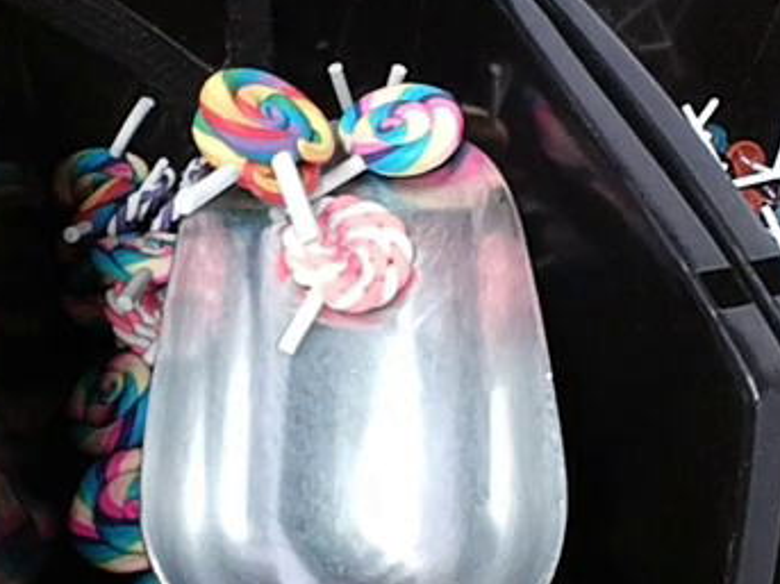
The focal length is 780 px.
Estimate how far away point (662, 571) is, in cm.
12.0
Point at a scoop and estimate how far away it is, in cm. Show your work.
Location: (355, 494)
Endpoints: (156, 564), (565, 486)
Size in pixels = √((565 − 156)² + (564 − 486)²) = 416 px
Actual size ≈ 5.5 cm
Distance from the camera = focal length × actual size / size in pixels = 780 × 5.5 / 416 = 10.3 cm
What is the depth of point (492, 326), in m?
0.118
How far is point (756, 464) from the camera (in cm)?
9.8
